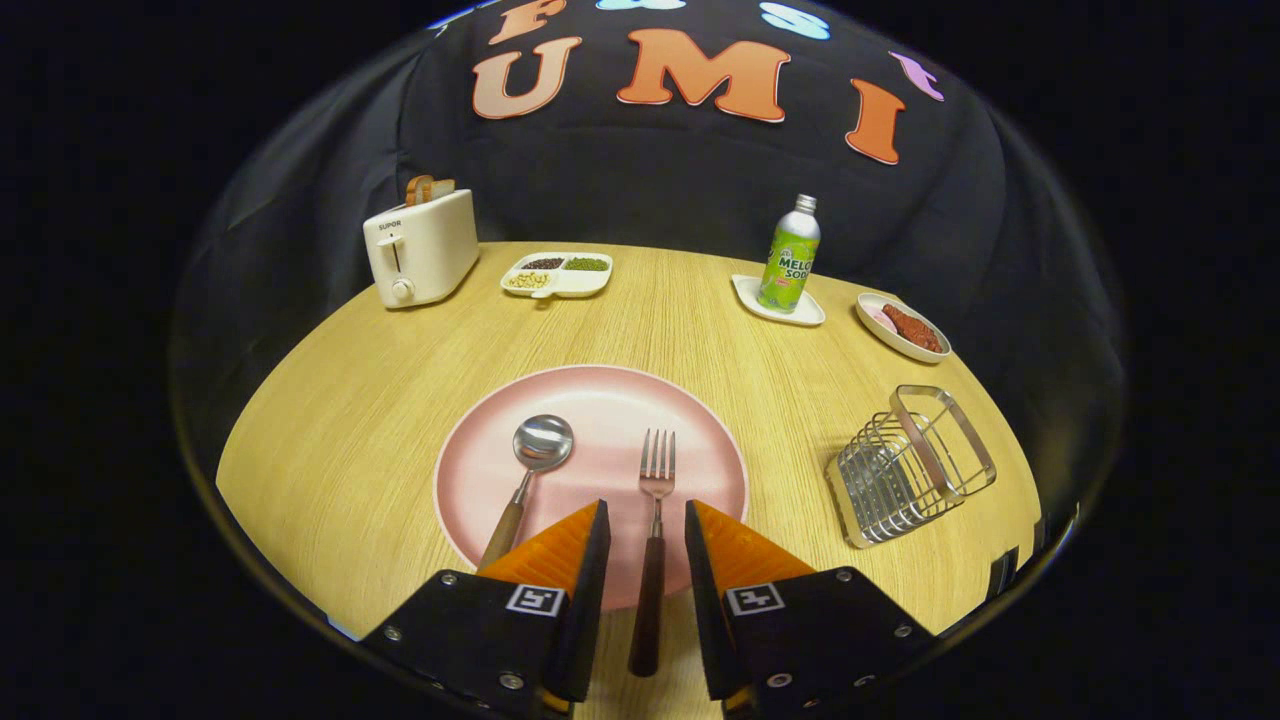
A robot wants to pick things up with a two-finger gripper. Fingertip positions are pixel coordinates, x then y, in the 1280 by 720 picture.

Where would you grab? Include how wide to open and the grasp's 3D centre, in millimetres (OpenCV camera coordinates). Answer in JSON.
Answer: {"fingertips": [[625, 514], [679, 533]], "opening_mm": 36, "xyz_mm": [2, 106, 182]}

